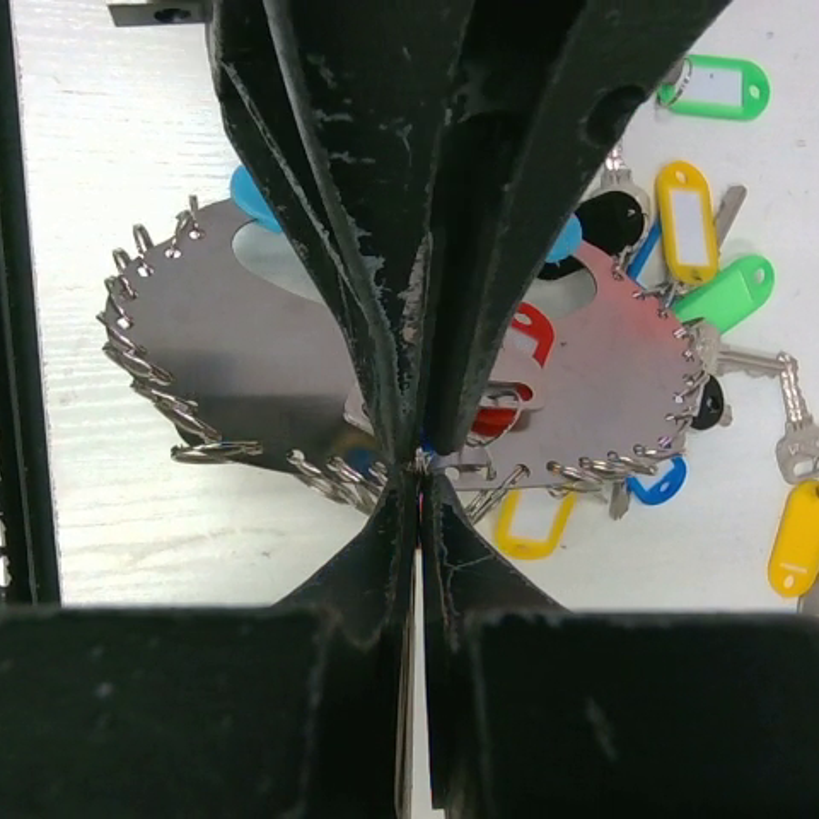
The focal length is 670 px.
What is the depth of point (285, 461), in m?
0.152
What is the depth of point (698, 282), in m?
0.245
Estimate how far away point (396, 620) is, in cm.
7.3
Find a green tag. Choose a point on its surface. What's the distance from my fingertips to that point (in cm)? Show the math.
Where the fingertips would meet: at (421, 487), depth ≈ 14.9 cm
Green tag: at (715, 86), depth ≈ 25.1 cm
Forward = object depth - fingertip depth = 25.1 - 14.9 = 10.2 cm
Right of the fingertips ≈ 11.1 cm
Down from the fingertips ≈ -14.1 cm
Straight-line distance = √(forward² + right² + down²) = √(10.2² + 11.1² + (-14.1)²) = 20.6 cm
